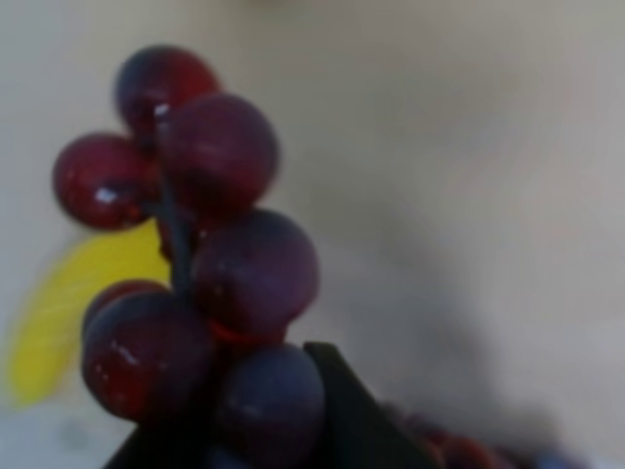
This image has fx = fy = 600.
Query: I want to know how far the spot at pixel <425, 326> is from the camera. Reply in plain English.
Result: The camera is 27.0cm from the spot at pixel <425, 326>.
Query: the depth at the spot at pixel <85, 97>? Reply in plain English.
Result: Estimated at 33.0cm.
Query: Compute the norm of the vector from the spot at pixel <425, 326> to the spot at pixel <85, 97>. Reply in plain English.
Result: approx 22.0cm
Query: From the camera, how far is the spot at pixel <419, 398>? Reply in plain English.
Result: About 27.4cm.
